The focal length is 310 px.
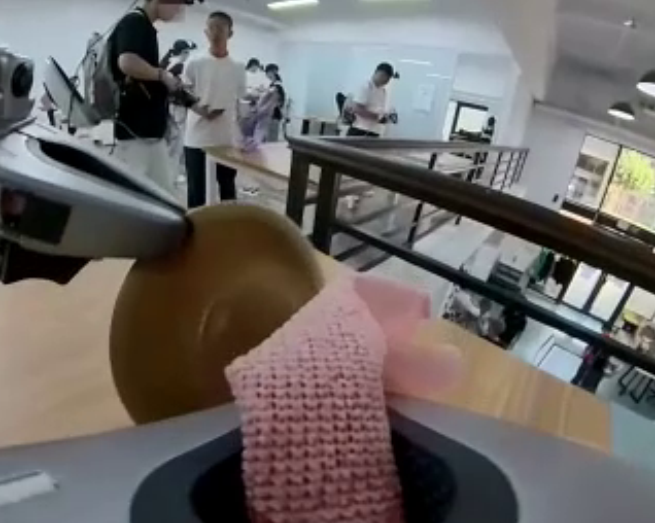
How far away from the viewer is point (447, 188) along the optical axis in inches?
28.83

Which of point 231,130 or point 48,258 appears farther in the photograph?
point 231,130

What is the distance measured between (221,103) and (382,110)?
2079 mm

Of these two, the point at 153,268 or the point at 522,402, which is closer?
the point at 153,268

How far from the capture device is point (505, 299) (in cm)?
74.3

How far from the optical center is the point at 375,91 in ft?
10.77

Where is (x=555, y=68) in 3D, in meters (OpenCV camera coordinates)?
(4.863, -3.995, 5.011)

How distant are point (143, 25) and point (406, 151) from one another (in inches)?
59.73

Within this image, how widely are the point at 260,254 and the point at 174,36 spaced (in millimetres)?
7241

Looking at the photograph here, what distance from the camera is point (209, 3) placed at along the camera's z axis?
16.276ft

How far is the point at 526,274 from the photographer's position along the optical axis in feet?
23.09

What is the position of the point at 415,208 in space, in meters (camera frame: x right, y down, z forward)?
(0.640, -0.378, 2.207)

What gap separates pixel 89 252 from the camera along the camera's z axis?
0.385 ft

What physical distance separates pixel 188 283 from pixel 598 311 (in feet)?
29.79

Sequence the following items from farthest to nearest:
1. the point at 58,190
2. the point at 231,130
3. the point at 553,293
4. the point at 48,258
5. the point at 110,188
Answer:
the point at 553,293
the point at 231,130
the point at 48,258
the point at 110,188
the point at 58,190

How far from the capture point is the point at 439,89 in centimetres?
480.1

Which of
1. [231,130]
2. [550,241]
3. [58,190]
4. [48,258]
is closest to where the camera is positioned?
[58,190]

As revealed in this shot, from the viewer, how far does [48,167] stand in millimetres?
100

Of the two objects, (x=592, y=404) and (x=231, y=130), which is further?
(x=231, y=130)

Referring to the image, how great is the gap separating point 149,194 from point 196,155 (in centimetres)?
219.6

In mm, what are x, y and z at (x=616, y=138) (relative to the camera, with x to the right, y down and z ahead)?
(6092, -2438, 4825)

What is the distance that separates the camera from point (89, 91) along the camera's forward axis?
112.7cm

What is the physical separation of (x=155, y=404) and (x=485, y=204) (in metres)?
0.74
